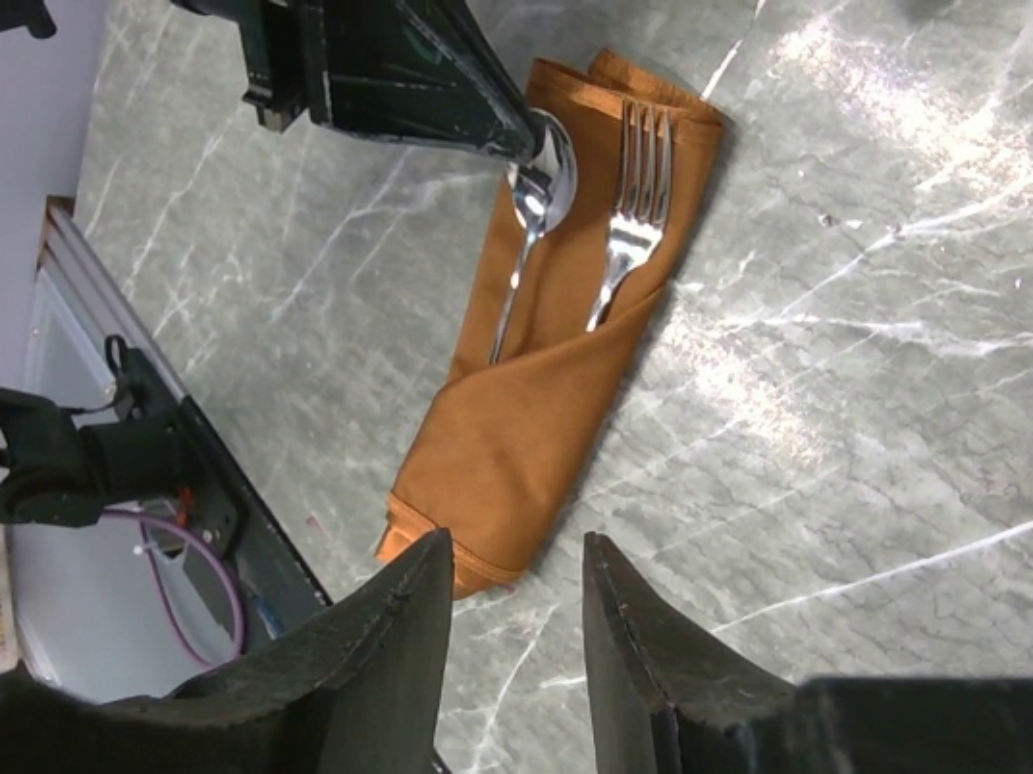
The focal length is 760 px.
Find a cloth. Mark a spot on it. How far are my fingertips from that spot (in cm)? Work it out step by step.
Where the fingertips would meet: pixel (513, 552), depth ≈ 14.9 cm
Cloth: pixel (494, 463), depth ≈ 36.1 cm
Forward = object depth - fingertip depth = 36.1 - 14.9 = 21.2 cm
Right of the fingertips ≈ -1.7 cm
Down from the fingertips ≈ -1.6 cm
Distance = √(forward² + right² + down²) = √(21.2² + (-1.7)² + (-1.6)²) = 21.3 cm
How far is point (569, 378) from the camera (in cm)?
32.9
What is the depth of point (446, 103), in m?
0.287
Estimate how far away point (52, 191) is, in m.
0.687
